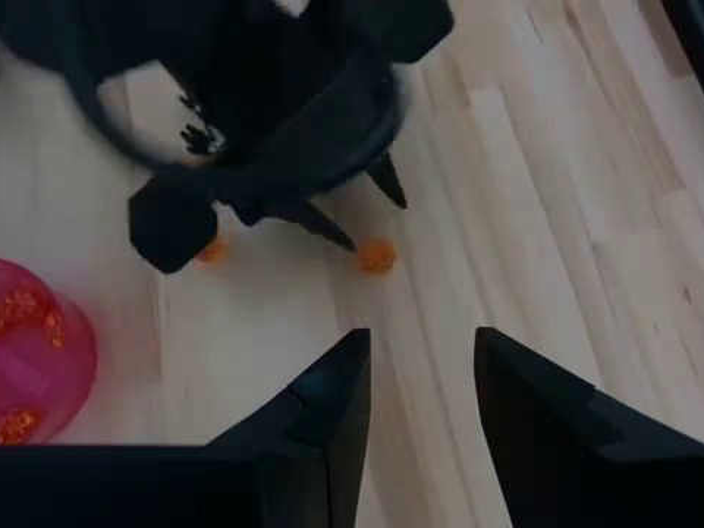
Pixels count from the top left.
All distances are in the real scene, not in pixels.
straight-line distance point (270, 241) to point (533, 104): 200 mm
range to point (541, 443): 70 mm
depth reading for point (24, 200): 335 mm
